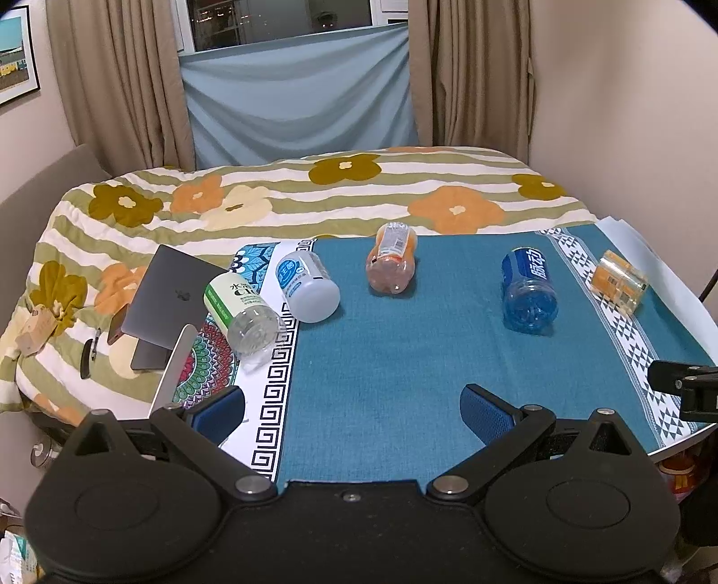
estimated depth of the surface at [592, 214] = 78.9 cm.
line length the surface at [147, 106] to the surface at [156, 61] = 22.5 cm.
depth of the surface at [348, 231] = 88.8 cm.
the surface at [478, 361] or the surface at [147, 106] nearer camera = The surface at [478, 361].
